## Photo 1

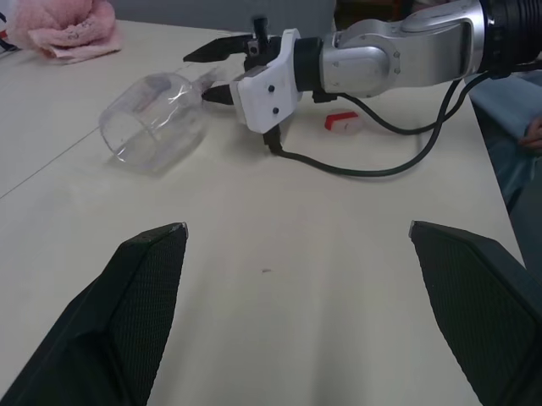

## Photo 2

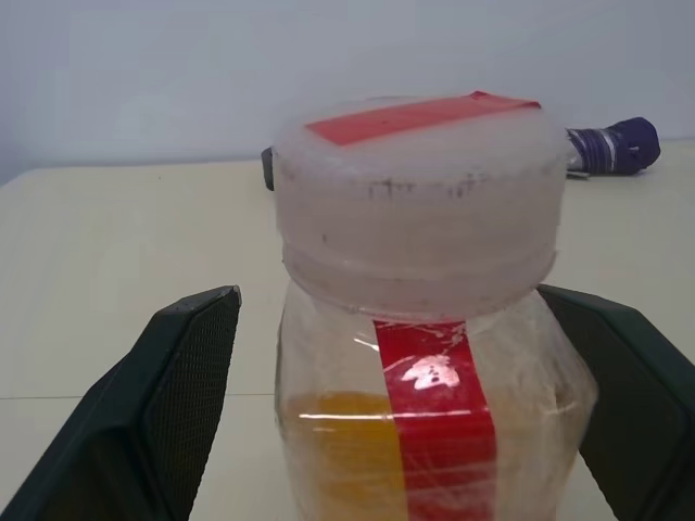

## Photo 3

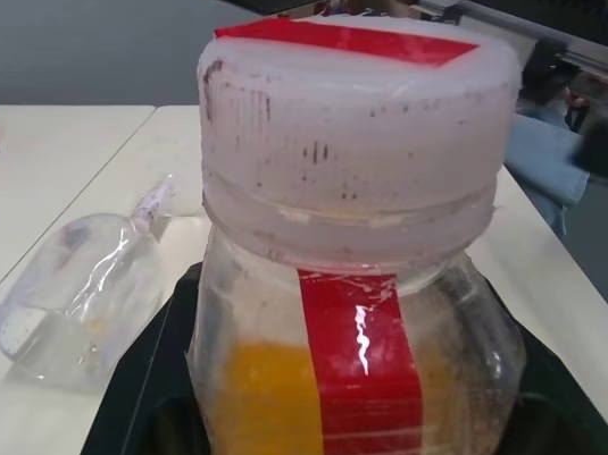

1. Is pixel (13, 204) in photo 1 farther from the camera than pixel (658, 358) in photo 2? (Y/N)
Y
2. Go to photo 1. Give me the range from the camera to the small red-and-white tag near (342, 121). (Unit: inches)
13.7
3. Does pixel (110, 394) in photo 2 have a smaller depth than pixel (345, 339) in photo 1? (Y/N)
Y
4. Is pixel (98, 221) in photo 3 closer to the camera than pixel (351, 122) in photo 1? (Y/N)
Y
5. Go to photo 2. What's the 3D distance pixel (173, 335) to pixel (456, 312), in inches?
1.8
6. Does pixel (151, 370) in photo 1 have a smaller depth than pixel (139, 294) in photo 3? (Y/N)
Y
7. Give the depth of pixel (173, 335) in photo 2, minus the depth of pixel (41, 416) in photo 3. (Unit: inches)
-6.2
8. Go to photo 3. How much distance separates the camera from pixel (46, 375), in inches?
9.5
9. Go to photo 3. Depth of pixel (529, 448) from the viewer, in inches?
2.5
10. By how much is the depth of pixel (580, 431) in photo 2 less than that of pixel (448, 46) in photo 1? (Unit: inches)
7.6
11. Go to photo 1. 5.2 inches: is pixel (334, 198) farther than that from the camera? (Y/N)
Y
